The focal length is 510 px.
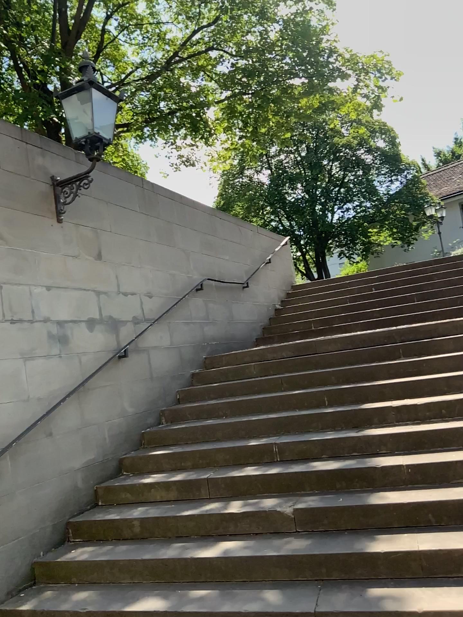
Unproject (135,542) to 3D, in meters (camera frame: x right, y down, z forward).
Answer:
(-0.65, 1.58, 3.45)

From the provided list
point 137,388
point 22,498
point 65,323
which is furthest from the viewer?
point 137,388

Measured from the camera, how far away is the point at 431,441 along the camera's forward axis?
365cm

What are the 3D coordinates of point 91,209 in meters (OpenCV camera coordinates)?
(-1.34, -0.93, 4.91)

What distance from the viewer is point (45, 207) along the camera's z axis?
428 centimetres

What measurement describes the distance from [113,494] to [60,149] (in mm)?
2911

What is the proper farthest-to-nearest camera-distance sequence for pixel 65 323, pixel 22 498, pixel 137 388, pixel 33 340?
pixel 137 388 → pixel 65 323 → pixel 33 340 → pixel 22 498

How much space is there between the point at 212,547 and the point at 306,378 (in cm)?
210

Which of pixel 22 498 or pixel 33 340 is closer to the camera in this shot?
pixel 22 498

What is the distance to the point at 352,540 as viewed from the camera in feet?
9.94

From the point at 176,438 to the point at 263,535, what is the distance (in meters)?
1.45

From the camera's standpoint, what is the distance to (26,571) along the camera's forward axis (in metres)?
3.36

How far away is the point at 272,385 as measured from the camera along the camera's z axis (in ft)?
16.4

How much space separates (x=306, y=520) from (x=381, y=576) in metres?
0.58

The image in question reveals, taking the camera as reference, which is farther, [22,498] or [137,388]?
[137,388]

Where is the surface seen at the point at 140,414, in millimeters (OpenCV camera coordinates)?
(-862, 1005, 4789)

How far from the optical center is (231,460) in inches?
158

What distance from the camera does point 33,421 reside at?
367cm

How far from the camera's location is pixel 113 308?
4.79 m

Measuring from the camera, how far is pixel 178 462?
4.11 metres

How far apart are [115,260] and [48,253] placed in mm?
883

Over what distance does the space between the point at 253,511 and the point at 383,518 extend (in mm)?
844
